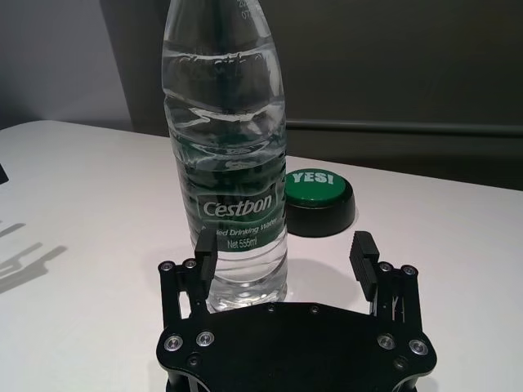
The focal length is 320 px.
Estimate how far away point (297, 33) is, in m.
0.79
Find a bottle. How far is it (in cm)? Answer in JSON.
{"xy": [221, 65], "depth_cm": 13.8}
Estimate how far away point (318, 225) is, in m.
0.30
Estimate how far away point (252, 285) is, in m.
0.21
